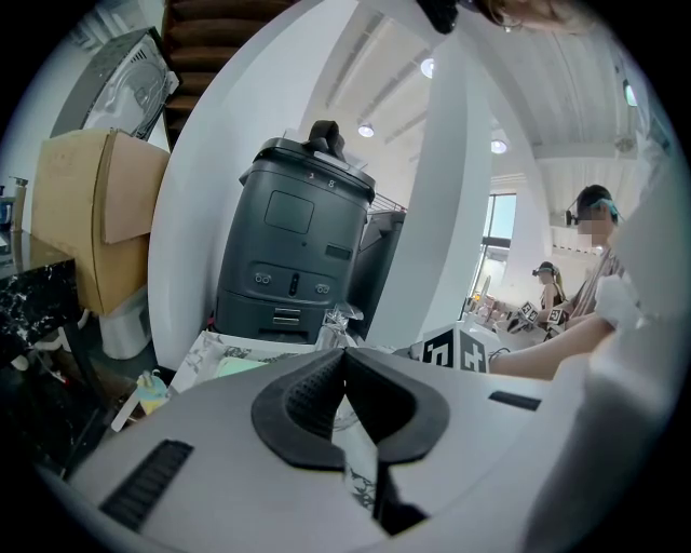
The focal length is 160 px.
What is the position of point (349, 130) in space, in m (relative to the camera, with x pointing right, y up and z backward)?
(0.170, 4.513, -4.219)

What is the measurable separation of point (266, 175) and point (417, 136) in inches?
250.85

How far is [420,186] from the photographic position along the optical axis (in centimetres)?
56.6

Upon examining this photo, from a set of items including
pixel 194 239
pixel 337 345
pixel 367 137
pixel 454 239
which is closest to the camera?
pixel 337 345

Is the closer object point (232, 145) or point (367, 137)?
point (232, 145)

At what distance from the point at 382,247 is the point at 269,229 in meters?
0.624

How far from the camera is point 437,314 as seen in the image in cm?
46.6

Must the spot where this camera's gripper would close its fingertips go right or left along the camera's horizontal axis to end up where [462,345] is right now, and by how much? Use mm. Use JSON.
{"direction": "right", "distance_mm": 119}

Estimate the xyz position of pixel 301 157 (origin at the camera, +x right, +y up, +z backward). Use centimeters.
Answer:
(-14.2, 38.9, -47.6)

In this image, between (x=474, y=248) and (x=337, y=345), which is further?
(x=474, y=248)

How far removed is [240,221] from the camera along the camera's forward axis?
1.641 feet

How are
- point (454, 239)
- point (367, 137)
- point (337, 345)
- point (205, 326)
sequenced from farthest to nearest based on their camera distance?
point (367, 137) > point (205, 326) > point (454, 239) > point (337, 345)

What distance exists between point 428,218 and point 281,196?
0.510m

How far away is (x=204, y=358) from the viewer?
7.35 inches

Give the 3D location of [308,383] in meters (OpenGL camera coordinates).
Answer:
(-0.018, -0.056, -0.071)

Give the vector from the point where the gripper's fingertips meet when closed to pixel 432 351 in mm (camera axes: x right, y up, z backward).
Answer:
(99, -43, -62)

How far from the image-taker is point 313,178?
53.5 cm

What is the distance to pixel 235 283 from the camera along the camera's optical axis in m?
0.514

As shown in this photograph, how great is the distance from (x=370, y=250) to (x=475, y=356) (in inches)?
34.89

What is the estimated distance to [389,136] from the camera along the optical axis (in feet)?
14.745

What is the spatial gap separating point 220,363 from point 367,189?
2.301ft

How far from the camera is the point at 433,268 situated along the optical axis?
1.515 ft

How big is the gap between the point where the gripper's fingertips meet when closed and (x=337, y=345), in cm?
15.5

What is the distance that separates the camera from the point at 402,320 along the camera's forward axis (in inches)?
21.00

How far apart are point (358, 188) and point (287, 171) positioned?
0.281 meters

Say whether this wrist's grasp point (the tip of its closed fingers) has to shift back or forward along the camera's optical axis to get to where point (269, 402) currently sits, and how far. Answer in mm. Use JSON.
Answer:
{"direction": "back", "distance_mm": 59}
